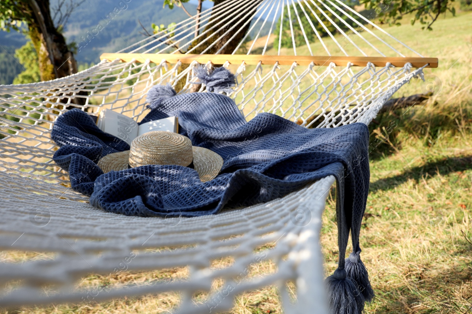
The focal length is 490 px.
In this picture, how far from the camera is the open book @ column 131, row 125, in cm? 159 centimeters
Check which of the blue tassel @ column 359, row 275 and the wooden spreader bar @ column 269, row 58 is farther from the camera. The wooden spreader bar
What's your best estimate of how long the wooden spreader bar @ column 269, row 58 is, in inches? 48 inches
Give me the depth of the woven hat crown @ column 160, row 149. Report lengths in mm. 1266 millimeters
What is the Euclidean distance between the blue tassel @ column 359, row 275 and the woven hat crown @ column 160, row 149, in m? 0.59 meters
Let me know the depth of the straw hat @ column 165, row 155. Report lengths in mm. 1264 millimeters
